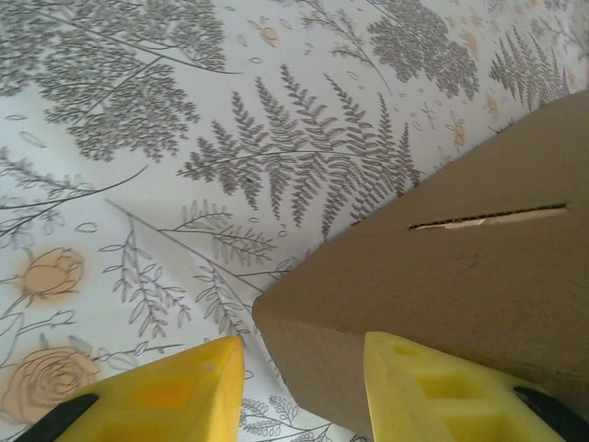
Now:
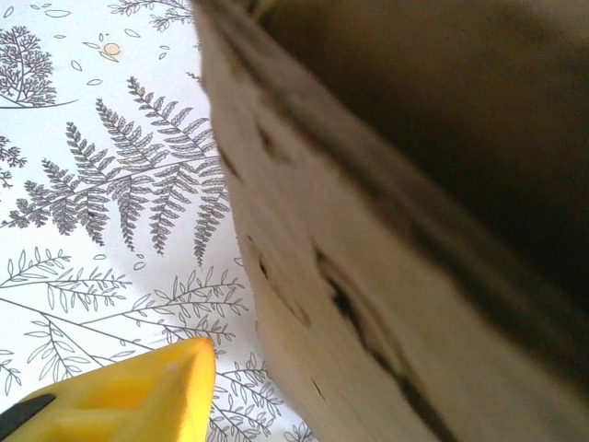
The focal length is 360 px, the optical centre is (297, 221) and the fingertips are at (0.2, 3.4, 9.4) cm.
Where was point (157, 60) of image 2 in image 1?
[303, 55]
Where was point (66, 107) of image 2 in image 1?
[233, 77]
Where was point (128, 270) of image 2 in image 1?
[274, 236]
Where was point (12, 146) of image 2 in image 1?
[188, 101]
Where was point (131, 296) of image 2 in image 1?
[275, 258]
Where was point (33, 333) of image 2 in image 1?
[200, 277]
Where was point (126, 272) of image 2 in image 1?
[273, 237]
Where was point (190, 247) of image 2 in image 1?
[319, 226]
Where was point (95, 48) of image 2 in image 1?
[257, 28]
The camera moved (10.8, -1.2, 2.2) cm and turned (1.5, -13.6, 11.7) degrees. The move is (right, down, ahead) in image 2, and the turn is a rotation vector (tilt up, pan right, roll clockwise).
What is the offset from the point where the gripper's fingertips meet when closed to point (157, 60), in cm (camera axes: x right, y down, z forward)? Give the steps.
Match in image 1: (303, 55)
Lens distortion: small
Without the rotation = (303, 55) rotated by (-1.5, 13.6, -11.7) degrees = (355, 56)
Disparity in x = 355 − 157 = 198 px
Pixels from centre = 355 − 297 = 58 px
Depth = (focal length × move right − pixels from centre × move ahead) / disparity = (360 × 10.8 − 58 × 2.2) / 198 = (3888 − 127.6) / 198 = 3760.4 / 198 = 19.0 cm
Right of the camera ≈ -7.5 cm
Down from the camera ≈ -8.6 cm
Offset = (right, down, depth) − fingertips = (-7.5, -8.6, 19.0) − (0.2, 3.4, 9.4) = (-7.7, -12.0, 9.6) cm
Between the fingers? no
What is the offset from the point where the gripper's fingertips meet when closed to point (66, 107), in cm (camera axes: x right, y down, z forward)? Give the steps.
Match in image 1: (233, 77)
Lens distortion: small
Without the rotation = (233, 77) rotated by (-1.5, 13.6, -11.7) degrees = (293, 98)
Disparity in x = 293 − 66 = 227 px
Pixels from centre = 293 − 297 = -4 px
Depth = (focal length × move right − pixels from centre × move ahead) / disparity = (360 × 10.8 − (-4) × 2.2) / 227 = (3888 − (-8.8)) / 227 = 3896.8 / 227 = 17.2 cm
Right of the camera ≈ -11.2 cm
Down from the camera ≈ -5.5 cm
Offset = (right, down, depth) − fingertips = (-11.2, -5.5, 17.2) − (0.2, 3.4, 9.4) = (-11.4, -8.9, 7.8) cm
Between the fingers? no
